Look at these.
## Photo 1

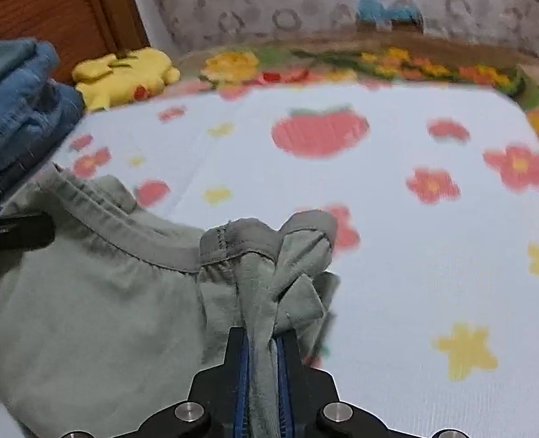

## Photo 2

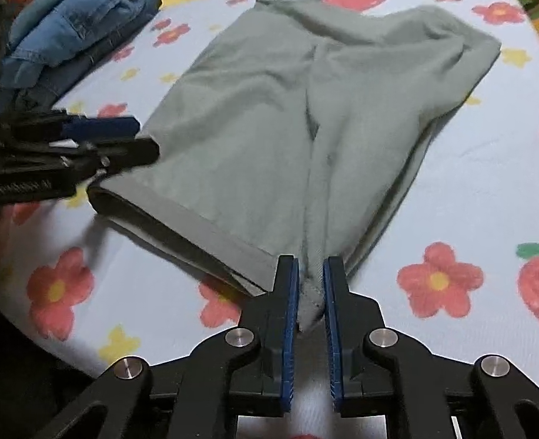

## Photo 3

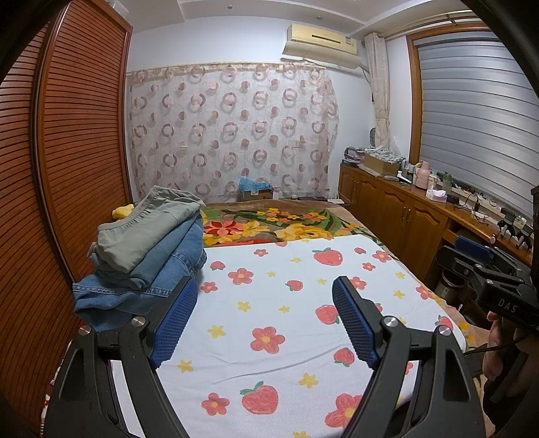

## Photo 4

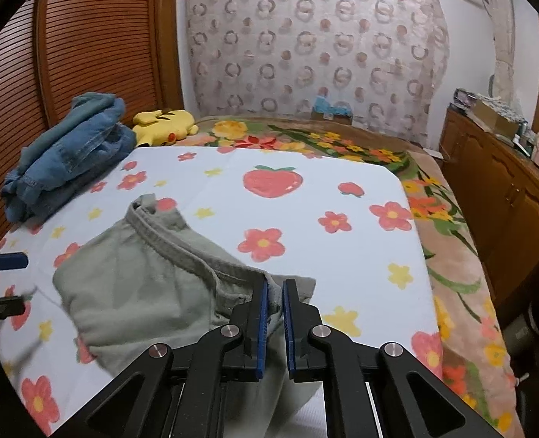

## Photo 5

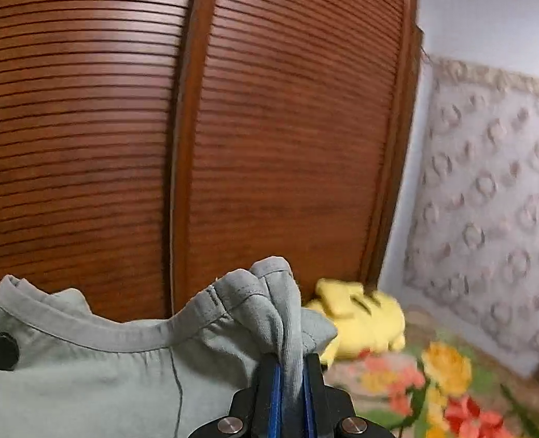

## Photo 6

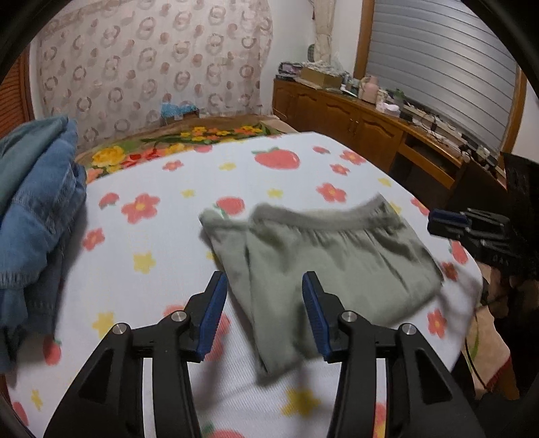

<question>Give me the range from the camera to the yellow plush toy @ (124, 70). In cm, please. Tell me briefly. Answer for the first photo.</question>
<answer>107.5 centimetres, roughly.</answer>
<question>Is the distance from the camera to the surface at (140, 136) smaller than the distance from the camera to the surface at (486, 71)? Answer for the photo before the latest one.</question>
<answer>Yes.</answer>
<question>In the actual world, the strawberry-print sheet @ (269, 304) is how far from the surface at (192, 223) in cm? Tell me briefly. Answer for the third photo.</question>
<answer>~20.2 centimetres</answer>
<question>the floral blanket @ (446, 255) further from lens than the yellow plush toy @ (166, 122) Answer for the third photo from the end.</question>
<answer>No.</answer>
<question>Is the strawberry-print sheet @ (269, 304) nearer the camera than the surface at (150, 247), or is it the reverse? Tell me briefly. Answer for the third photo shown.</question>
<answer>Closer: the surface at (150, 247)</answer>
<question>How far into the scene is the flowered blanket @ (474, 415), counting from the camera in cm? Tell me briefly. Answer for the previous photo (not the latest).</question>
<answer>About 64.9 centimetres from the camera.</answer>
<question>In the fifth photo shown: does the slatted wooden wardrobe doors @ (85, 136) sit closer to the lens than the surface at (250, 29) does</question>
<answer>Yes.</answer>
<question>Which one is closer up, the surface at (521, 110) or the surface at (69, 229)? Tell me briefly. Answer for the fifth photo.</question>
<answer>The surface at (69, 229) is closer.</answer>
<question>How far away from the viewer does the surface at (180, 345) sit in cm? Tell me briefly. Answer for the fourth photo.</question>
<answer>12.8 centimetres from the camera.</answer>
